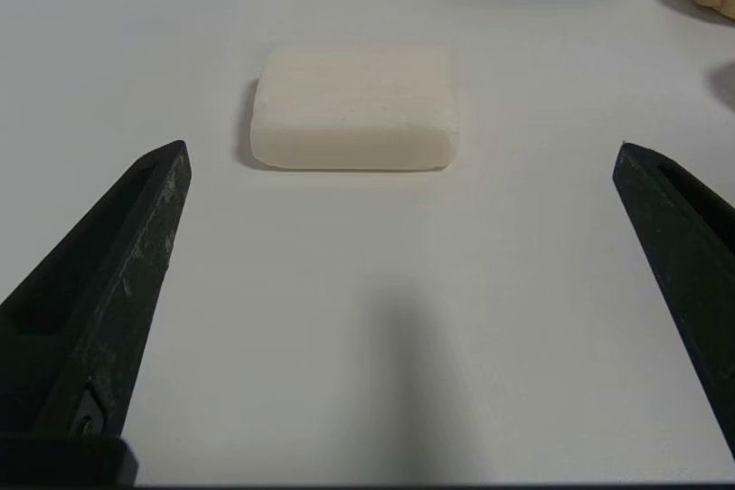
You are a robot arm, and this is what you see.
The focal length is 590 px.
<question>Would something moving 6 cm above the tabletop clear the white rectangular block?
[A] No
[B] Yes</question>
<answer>[B]</answer>
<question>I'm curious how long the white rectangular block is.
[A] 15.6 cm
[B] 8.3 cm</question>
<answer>[B]</answer>
